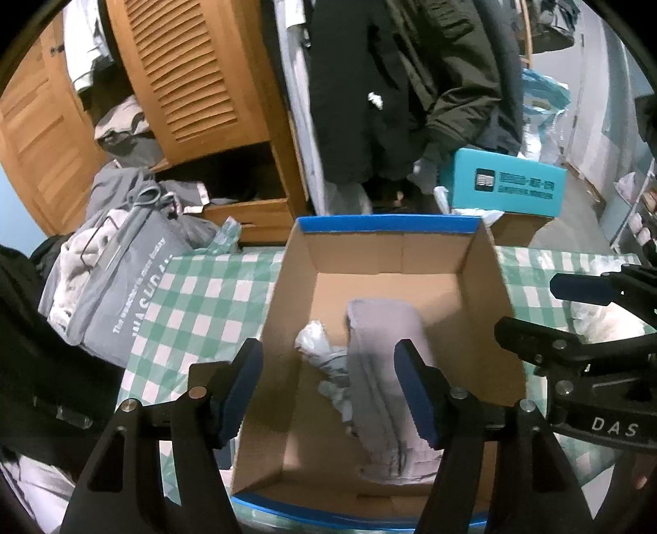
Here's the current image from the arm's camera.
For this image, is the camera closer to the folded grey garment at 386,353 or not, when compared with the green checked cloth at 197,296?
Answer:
Yes
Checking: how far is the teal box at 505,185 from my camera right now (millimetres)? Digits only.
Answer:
434
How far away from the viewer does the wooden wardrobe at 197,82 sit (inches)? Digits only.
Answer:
17.4
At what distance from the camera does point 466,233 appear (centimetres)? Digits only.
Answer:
26.6
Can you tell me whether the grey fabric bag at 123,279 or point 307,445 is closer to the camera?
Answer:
point 307,445
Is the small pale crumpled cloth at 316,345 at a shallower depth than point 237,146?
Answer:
Yes
